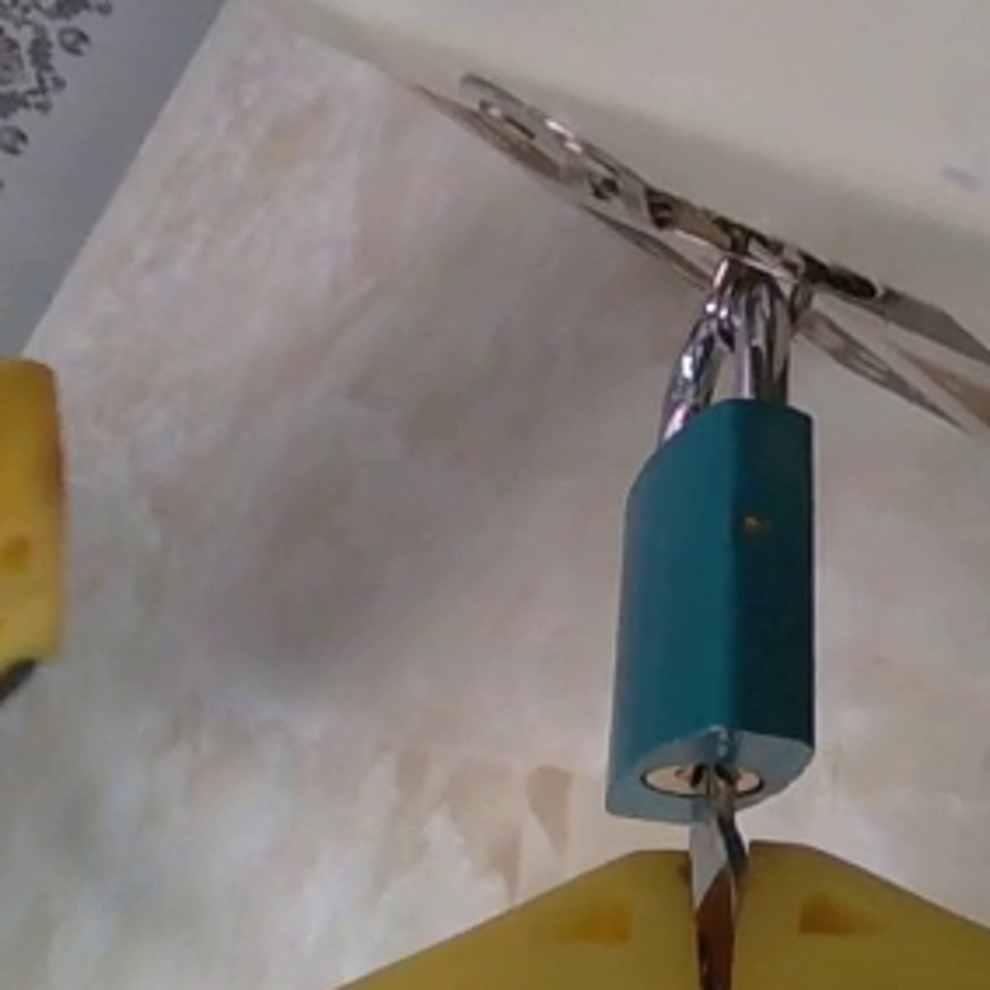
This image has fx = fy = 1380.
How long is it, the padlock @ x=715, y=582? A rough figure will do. About 4 cm.
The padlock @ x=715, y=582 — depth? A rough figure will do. About 9 cm.
